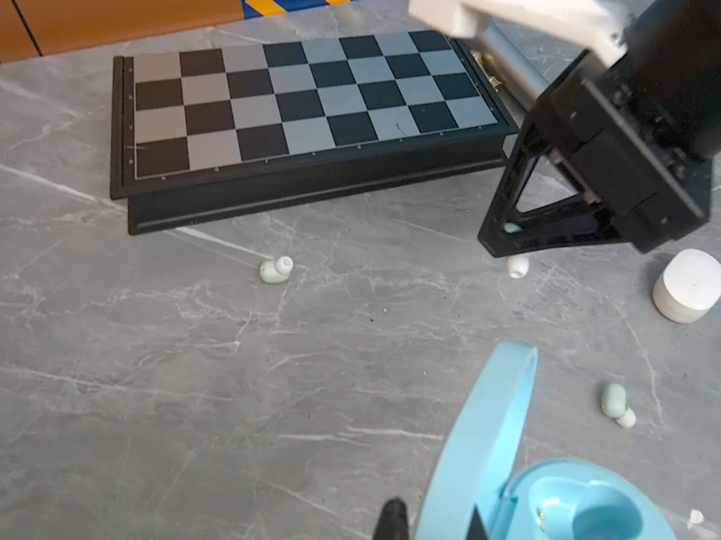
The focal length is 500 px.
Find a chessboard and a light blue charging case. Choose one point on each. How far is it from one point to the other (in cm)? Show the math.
Chessboard: pixel (257, 127), depth ≈ 39.4 cm
Light blue charging case: pixel (567, 518), depth ≈ 11.8 cm
Difference in the image plane ≈ 22.4 cm
Depth difference = 39.4 - 11.8 = 27.6 cm
Total distance = sqrt(difference in the image plane^2 + depth difference^2) = sqrt(22.4^2 + 27.6^2) = 35.5 cm
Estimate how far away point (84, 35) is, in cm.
50.5
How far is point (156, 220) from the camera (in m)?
0.37
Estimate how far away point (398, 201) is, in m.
0.42
